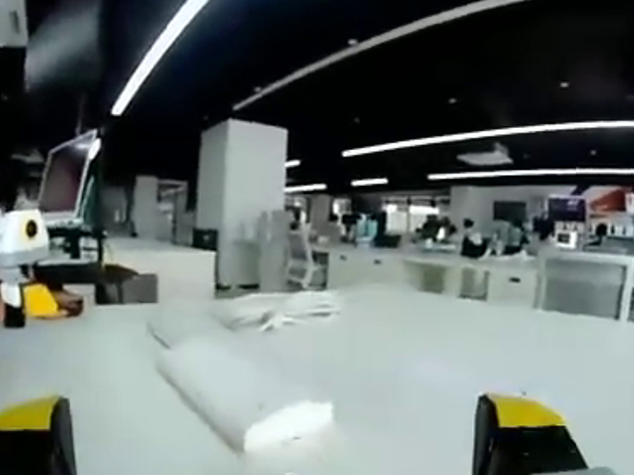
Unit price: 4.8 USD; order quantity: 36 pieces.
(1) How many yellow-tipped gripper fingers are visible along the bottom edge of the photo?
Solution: Two.
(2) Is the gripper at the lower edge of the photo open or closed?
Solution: It is open.
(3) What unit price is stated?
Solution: 4.8 USD.
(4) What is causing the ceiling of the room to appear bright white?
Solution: The ceiling is not bright white; it is dark, with bright linear lights.
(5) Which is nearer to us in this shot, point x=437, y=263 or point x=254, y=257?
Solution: point x=437, y=263
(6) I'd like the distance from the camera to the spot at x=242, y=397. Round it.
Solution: 29 cm
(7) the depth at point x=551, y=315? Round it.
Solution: 77 cm
